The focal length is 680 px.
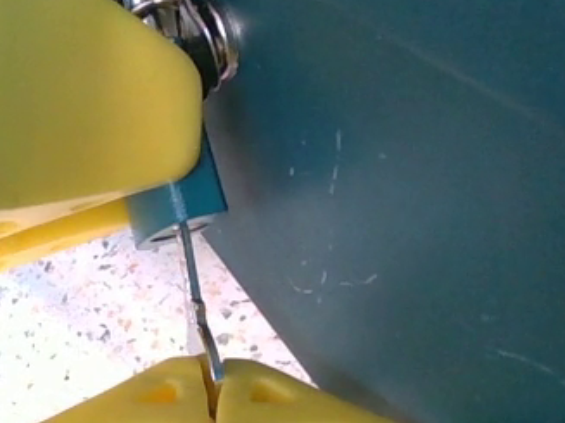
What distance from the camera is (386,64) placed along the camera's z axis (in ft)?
0.195

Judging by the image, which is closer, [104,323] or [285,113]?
[285,113]

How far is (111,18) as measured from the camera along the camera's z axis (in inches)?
2.84

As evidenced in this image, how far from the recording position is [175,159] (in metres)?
0.080

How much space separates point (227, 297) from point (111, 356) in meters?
0.037

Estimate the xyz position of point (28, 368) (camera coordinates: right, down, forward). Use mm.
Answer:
(-75, 46, 196)

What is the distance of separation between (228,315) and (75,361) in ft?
0.157

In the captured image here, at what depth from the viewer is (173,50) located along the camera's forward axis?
79mm

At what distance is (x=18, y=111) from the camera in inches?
2.41

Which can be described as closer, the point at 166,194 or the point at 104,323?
the point at 166,194

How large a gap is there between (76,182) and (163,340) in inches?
4.93

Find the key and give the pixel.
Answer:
[196,292]

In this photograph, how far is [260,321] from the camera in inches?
7.09

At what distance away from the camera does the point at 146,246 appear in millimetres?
98

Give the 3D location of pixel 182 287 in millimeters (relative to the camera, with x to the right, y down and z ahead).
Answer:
(-29, 21, 193)

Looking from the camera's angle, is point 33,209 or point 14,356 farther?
point 14,356

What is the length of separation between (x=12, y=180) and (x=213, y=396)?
3.7 cm

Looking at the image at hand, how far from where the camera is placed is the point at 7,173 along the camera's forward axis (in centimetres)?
6.0
